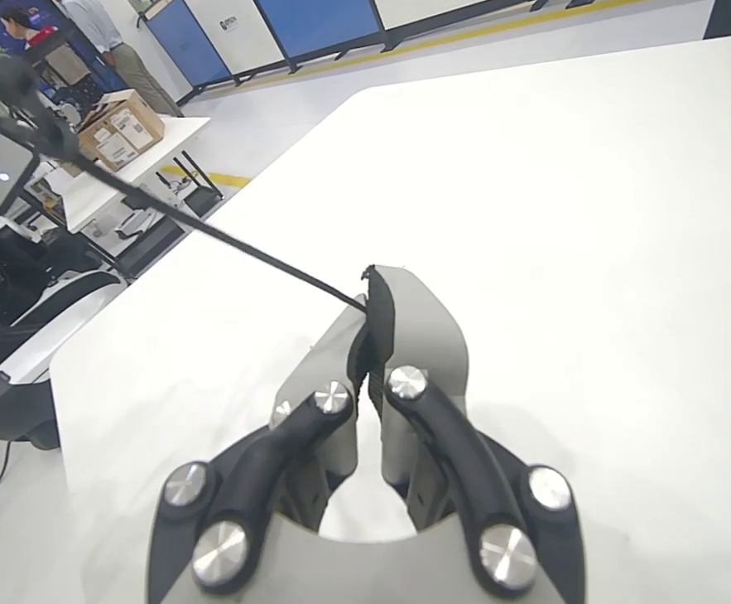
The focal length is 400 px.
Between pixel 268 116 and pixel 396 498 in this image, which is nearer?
pixel 396 498

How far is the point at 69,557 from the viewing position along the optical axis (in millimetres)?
1295

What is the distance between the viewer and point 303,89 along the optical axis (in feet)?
9.48

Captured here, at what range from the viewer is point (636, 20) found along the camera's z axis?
1.47 metres

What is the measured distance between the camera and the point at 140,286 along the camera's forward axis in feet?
1.56

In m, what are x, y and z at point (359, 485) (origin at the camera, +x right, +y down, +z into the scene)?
(-0.001, 0.095, 0.194)

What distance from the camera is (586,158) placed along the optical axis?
26.8cm

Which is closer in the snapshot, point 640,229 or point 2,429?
point 640,229

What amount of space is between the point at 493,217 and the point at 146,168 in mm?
1313

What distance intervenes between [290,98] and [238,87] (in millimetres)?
1429

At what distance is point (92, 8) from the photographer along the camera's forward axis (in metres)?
3.10

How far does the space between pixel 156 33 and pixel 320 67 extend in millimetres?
2548

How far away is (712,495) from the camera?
0.13m

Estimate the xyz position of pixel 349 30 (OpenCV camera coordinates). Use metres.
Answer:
(-0.094, -2.076, 2.822)

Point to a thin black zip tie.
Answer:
[238, 246]

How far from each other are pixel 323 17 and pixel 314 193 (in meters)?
3.23

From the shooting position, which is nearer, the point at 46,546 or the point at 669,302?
the point at 669,302

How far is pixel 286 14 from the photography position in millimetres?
3095
